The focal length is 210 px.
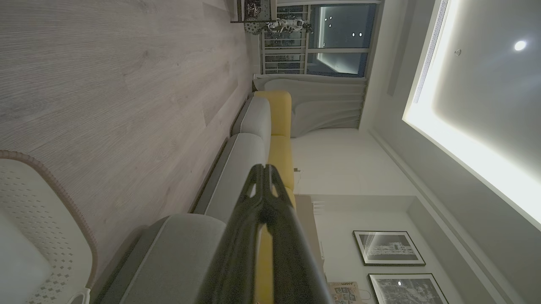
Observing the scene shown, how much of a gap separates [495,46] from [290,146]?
98.79 inches

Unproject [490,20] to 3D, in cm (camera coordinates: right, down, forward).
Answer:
(239.2, -135.6, 206.0)

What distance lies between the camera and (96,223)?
1.787 ft

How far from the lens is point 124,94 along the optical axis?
65.3 centimetres

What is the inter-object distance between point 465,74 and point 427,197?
155.1 cm

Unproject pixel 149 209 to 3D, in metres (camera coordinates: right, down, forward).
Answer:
(-0.458, 0.248, 0.783)

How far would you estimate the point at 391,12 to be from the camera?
10.320 ft

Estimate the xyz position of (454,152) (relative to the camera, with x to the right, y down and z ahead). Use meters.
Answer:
(2.168, 0.084, 2.346)

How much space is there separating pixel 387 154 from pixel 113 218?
11.821 ft

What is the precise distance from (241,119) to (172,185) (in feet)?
4.051

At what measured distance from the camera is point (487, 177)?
1.934 m

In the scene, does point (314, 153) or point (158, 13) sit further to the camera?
point (314, 153)

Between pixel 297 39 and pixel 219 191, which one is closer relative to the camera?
pixel 219 191

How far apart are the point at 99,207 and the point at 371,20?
13.950ft

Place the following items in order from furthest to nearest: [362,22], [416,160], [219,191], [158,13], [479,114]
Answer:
[362,22] → [416,160] → [479,114] → [219,191] → [158,13]

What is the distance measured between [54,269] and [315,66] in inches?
156.56

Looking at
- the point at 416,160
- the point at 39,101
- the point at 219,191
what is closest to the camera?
the point at 39,101

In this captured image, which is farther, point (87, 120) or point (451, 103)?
point (451, 103)

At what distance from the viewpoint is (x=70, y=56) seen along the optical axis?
47.0 centimetres

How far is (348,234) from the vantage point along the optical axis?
231.1 cm

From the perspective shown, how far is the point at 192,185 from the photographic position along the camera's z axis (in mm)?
1183

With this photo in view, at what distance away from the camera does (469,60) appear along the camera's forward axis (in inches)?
91.24

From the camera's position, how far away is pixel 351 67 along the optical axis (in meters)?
3.771
